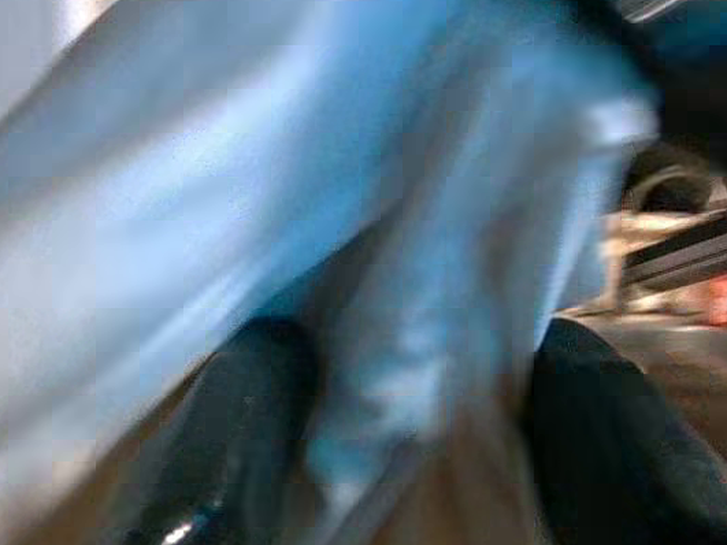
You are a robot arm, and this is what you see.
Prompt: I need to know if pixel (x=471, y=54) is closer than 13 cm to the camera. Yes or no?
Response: Yes

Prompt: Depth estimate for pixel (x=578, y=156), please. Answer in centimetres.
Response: 7.6 cm

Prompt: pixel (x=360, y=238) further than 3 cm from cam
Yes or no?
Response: Yes

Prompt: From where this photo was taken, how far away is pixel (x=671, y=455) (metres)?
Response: 0.060 m

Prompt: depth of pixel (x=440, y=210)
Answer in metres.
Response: 0.079 m

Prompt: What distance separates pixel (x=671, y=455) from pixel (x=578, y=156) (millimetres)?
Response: 40 mm

